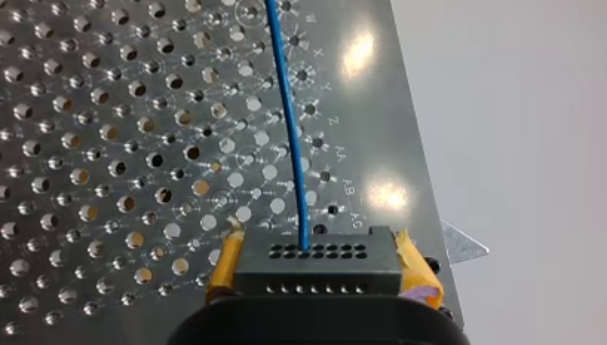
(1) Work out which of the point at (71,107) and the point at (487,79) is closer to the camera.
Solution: The point at (71,107)
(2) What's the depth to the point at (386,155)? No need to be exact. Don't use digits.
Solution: Two hundred sixty-three millimetres
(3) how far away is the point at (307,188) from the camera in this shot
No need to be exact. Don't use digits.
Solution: Two hundred fifty-seven millimetres
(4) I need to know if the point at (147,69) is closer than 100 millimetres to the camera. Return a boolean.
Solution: False
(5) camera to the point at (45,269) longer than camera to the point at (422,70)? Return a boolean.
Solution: False
